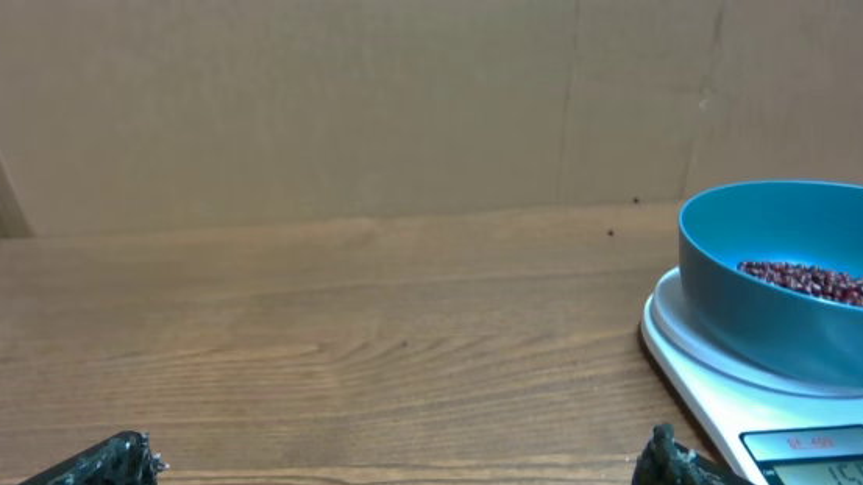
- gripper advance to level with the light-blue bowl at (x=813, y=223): 27cm
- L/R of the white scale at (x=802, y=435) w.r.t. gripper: right
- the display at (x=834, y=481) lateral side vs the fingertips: right
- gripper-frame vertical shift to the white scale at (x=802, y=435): down 12cm
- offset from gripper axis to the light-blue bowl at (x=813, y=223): right 29cm; down 5cm
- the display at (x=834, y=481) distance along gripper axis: 11cm
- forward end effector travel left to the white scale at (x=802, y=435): 13cm
